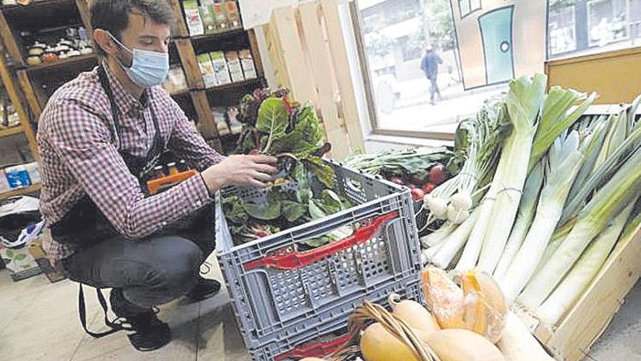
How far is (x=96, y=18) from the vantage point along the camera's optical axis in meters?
1.09

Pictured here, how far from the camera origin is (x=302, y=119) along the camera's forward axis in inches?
45.4

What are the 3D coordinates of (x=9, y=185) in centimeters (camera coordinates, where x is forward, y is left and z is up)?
(241, 193, -3)

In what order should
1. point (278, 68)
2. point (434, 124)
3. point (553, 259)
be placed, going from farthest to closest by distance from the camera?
point (434, 124) → point (278, 68) → point (553, 259)

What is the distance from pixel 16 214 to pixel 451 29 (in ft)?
9.13

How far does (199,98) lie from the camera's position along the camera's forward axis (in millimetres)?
2500

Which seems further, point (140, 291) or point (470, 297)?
point (140, 291)

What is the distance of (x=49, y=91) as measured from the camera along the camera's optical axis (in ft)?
8.14

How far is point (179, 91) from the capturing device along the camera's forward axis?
2.47 metres

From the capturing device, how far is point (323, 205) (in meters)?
1.11

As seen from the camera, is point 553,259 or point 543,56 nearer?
point 553,259

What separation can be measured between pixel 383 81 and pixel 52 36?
2.24 metres

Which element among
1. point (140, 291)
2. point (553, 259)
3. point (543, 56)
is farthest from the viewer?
point (543, 56)

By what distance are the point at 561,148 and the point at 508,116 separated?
19cm

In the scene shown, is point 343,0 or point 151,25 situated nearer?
point 151,25

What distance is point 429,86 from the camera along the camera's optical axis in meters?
2.65

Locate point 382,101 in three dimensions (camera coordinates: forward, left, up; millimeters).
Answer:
(3059, -484, 619)

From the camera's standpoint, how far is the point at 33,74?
92.5 inches

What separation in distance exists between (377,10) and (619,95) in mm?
1811

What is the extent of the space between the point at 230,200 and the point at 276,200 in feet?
0.47

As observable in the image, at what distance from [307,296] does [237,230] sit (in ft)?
1.11

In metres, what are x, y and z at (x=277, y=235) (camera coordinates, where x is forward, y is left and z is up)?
(0.80, 0.09, -0.11)

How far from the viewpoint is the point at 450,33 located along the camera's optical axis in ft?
7.50
